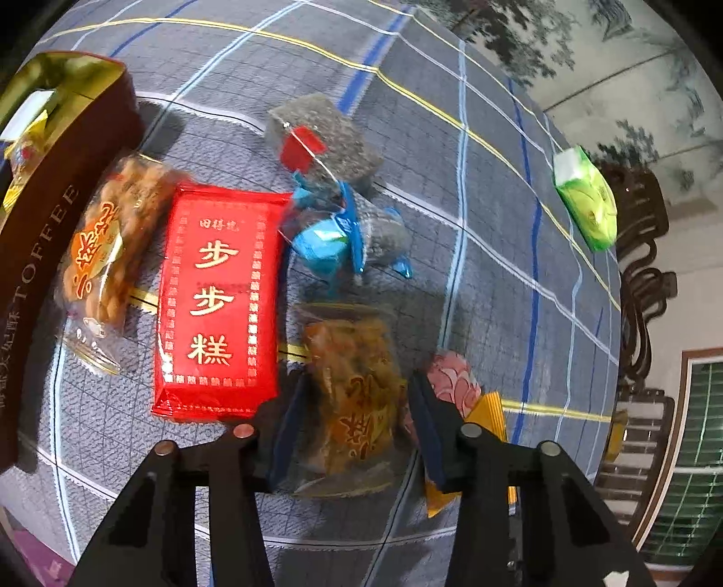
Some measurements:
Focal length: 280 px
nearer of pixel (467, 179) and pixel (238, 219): pixel (238, 219)
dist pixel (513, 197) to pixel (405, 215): 141 mm
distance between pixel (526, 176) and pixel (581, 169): 109 mm
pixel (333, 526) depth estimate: 122 mm
